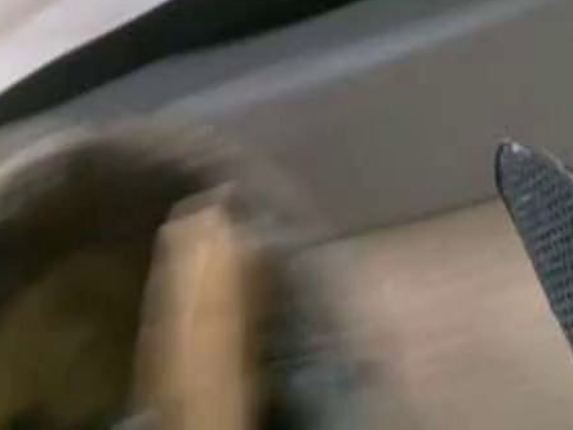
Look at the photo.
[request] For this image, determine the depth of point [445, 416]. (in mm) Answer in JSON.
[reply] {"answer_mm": 542}
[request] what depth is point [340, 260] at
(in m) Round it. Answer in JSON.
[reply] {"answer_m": 0.62}
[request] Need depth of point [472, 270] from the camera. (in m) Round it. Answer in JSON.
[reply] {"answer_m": 0.57}
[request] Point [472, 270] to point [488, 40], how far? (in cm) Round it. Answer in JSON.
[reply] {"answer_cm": 18}
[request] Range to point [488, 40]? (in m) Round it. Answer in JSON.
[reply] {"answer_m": 0.44}
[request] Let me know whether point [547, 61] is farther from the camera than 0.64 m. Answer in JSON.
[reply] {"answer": false}
